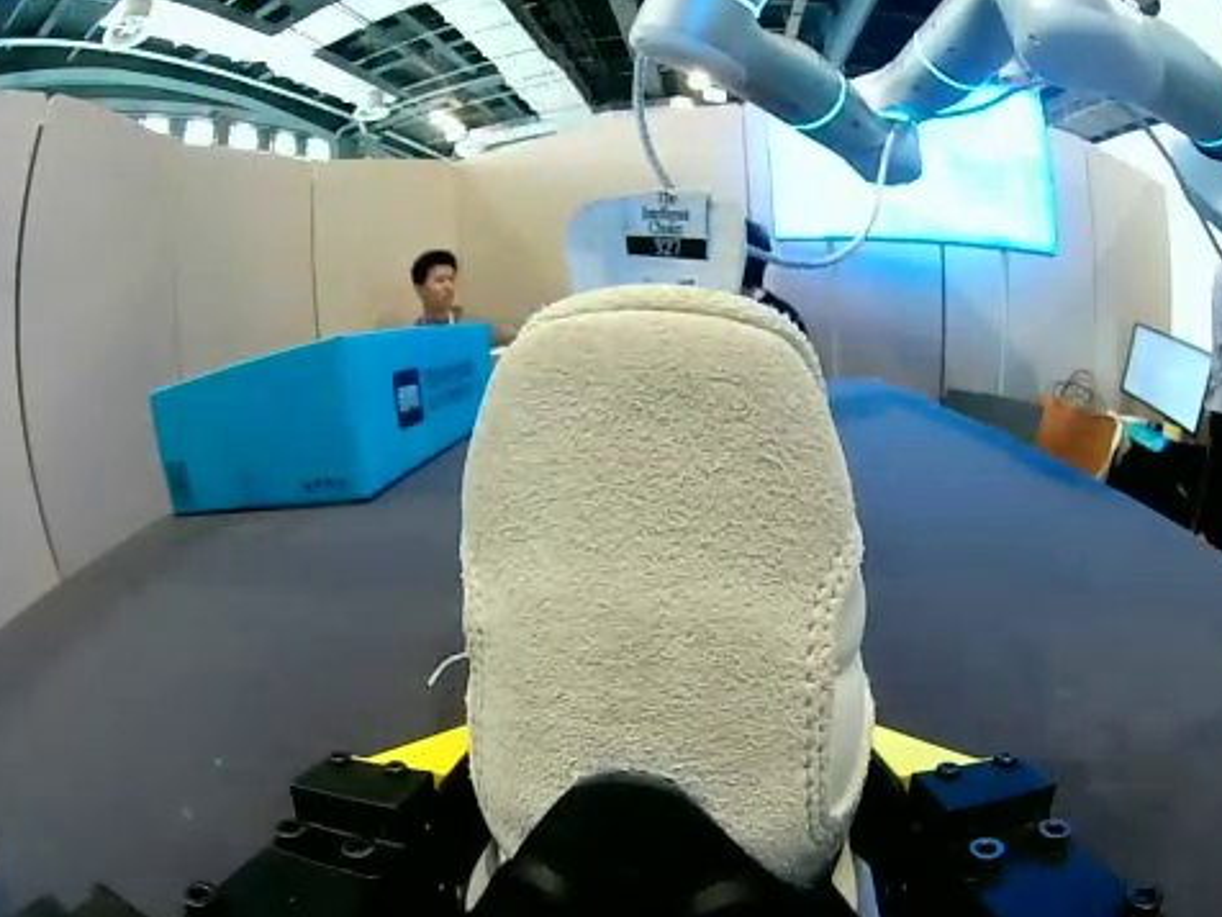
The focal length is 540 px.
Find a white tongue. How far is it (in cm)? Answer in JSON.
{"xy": [666, 545], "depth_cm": 6.7}
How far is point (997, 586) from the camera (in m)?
0.23
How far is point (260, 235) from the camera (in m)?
1.45
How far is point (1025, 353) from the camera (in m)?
1.79
